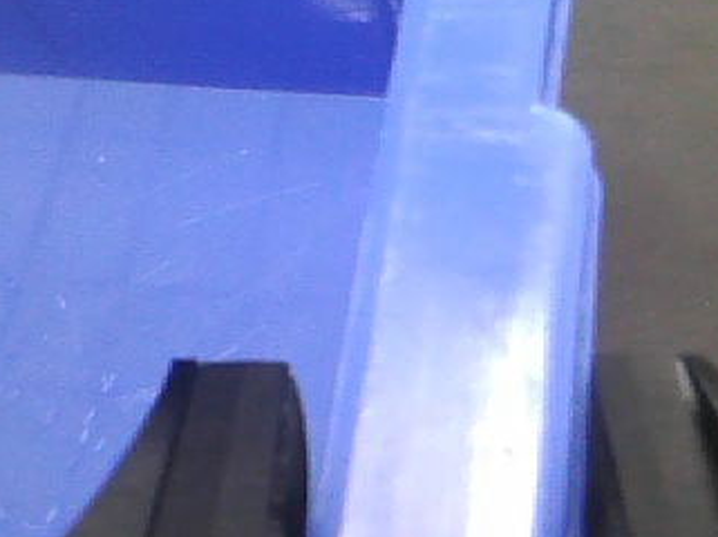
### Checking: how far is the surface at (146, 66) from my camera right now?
Roughly 0.307 m

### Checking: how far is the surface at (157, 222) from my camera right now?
Roughly 0.310 m

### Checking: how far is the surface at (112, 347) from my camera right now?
Roughly 0.288 m

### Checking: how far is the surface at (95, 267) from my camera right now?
Roughly 0.301 m

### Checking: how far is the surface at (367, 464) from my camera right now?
Roughly 0.097 m

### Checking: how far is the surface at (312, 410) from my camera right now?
Roughly 0.266 m

